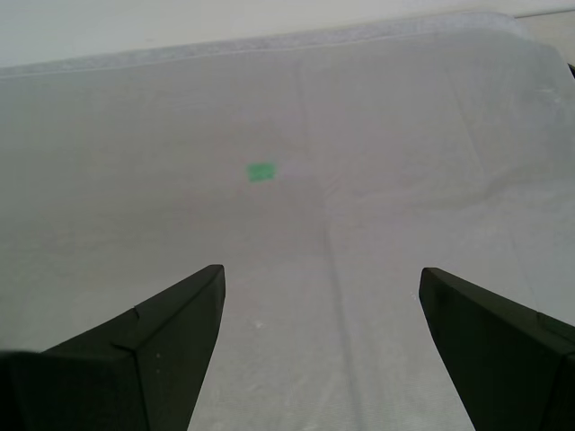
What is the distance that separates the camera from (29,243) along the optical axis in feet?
1.05

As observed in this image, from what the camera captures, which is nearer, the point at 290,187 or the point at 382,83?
the point at 290,187

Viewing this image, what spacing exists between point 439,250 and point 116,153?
0.34 metres

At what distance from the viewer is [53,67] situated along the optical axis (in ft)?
1.34

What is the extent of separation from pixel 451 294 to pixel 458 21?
1.561 ft

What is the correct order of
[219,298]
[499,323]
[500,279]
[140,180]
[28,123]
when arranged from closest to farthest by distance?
[499,323] < [219,298] < [500,279] < [140,180] < [28,123]

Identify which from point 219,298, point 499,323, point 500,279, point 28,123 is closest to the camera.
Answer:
point 499,323

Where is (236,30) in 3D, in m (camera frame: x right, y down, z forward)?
(-0.071, -0.228, 0.418)

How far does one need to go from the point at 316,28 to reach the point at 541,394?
459 mm

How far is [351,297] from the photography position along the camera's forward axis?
0.30 m

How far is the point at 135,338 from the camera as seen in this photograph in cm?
6.0

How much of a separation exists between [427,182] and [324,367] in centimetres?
20.2

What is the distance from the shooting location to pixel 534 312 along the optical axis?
0.07m

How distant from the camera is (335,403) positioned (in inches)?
10.69

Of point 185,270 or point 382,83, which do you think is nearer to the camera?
point 185,270

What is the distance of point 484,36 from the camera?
0.43 meters

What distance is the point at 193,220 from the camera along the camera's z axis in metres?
0.33

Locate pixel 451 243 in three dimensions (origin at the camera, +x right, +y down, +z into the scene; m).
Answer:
(0.145, 0.024, 0.321)

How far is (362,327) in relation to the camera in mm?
293

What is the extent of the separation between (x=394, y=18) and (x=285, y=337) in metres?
0.41

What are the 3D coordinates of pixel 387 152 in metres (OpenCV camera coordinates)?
(0.096, -0.068, 0.360)

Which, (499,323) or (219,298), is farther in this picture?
(219,298)

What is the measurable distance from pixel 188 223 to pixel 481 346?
0.29 meters
